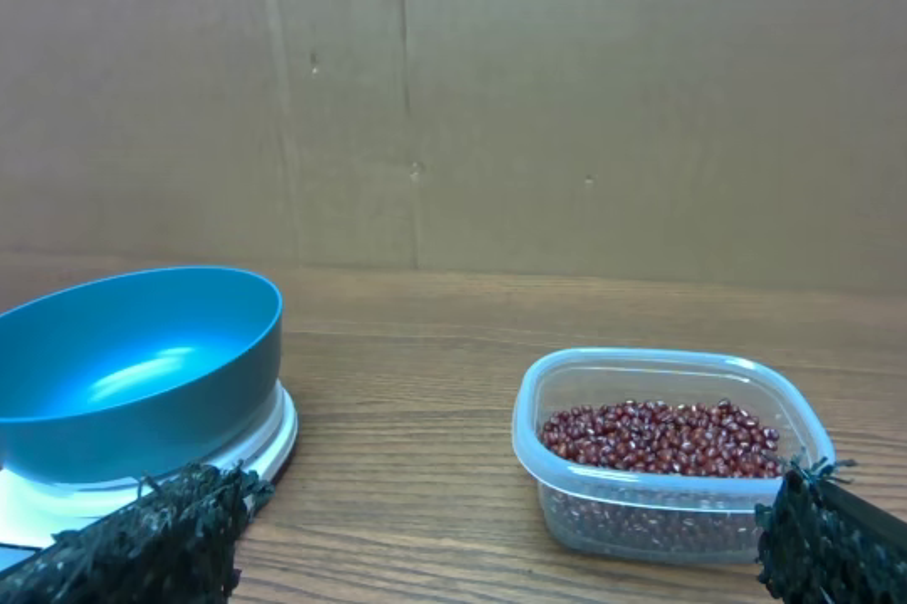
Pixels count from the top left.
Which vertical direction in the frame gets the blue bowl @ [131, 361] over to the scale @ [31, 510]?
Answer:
down
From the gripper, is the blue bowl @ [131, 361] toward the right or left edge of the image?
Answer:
left
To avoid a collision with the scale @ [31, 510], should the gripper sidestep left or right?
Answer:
right
